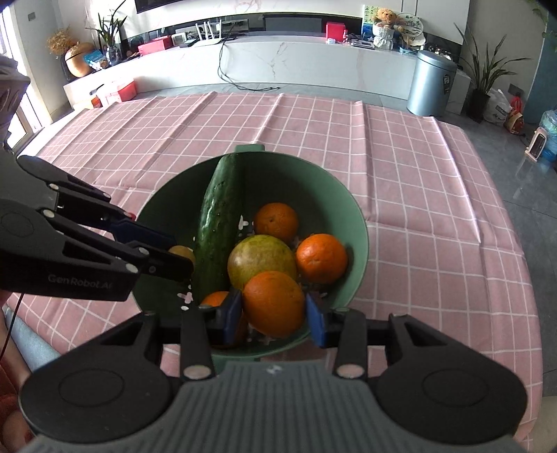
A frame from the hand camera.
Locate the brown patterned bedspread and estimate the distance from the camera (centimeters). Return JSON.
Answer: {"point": null, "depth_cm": null}
How far apart are the spot at pixel (x=225, y=74) and the spot at pixel (x=84, y=90) in real space, point to point? Give it in centimeters. Return JSON.
Answer: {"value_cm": 149.6}
How far is the orange at (x=273, y=303) from where the picture was taken? Give it in centimeters. Return JSON.
Answer: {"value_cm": 13.2}
Give a pixel on the grey bin, and its distance along the optical axis in centimeters. Return JSON.
Answer: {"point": [432, 84], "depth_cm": 104.8}
